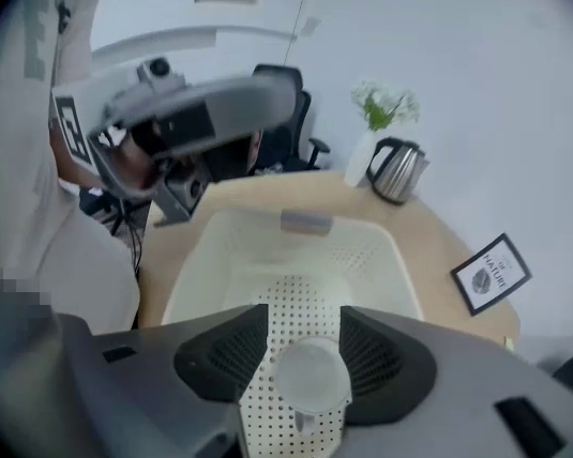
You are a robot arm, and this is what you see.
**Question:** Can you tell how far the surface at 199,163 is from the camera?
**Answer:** 13.8 cm

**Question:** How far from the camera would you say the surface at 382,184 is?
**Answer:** 51.7 cm

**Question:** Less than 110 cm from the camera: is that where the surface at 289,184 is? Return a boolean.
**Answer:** True

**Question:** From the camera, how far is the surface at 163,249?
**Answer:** 32.1 cm

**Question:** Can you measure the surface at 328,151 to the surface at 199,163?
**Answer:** 102.6 cm

